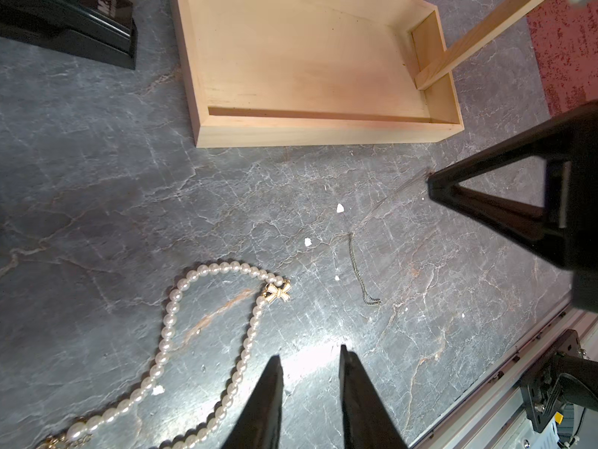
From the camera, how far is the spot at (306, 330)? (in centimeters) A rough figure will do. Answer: Approx. 22 cm
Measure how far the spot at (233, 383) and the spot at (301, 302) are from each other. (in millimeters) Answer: Approx. 74 mm
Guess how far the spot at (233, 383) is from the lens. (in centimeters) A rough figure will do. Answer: Approx. 18 cm
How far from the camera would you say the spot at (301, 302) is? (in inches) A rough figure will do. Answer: Approx. 9 in
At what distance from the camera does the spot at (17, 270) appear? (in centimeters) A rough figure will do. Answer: Approx. 15 cm
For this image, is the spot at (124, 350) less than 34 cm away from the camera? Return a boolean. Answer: True
